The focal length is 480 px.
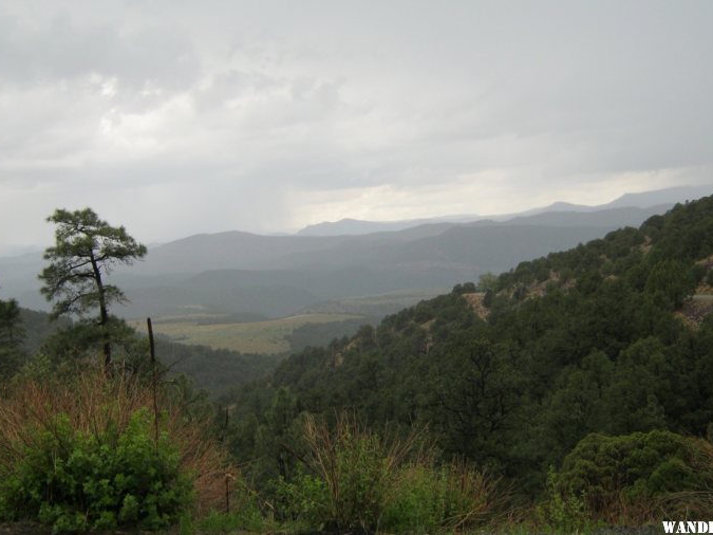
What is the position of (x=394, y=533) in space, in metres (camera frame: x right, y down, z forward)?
(0.34, 2.35, 4.26)

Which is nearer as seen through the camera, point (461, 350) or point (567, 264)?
point (461, 350)

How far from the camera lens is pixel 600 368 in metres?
25.9

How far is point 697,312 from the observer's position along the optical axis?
3122cm

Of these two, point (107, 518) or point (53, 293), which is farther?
point (53, 293)

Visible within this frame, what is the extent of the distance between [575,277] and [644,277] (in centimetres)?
1762

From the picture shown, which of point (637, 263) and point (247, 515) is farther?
point (637, 263)

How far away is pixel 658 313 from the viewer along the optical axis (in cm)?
2881

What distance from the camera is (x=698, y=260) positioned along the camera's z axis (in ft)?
134

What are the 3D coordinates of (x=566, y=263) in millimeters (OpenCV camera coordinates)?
(28189, -479, 63396)

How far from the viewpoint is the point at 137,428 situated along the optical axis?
14.8 feet

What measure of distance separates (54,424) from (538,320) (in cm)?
3936

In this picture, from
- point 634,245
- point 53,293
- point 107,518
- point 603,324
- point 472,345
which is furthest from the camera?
point 634,245

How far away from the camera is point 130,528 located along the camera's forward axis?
4.34 meters

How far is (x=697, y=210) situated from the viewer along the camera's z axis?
56261 millimetres

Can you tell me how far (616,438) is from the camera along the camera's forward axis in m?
14.8

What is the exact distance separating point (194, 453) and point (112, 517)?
2080 millimetres

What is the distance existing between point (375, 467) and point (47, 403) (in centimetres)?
331

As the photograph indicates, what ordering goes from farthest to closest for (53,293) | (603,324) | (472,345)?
(603,324), (472,345), (53,293)

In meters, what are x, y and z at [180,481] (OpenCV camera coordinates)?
(-1.58, 1.93, 4.46)

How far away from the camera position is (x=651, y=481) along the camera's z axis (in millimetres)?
11088

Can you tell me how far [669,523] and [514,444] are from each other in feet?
68.3

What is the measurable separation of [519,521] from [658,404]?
64.1ft
